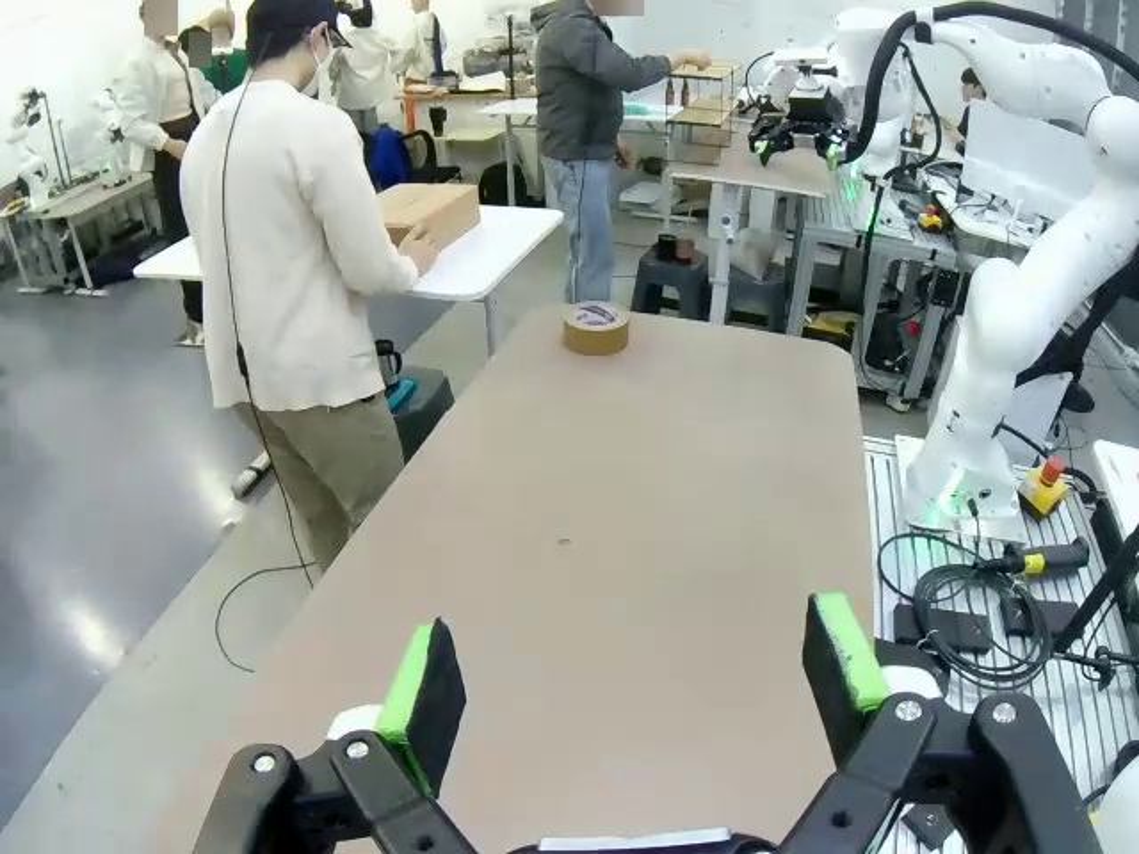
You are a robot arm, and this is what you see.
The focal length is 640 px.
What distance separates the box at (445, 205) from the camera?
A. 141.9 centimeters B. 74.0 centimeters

A

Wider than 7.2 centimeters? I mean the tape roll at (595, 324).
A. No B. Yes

B

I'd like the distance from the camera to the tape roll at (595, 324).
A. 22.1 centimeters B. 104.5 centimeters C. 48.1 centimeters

B

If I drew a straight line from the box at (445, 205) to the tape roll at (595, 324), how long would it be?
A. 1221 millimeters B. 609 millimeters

B

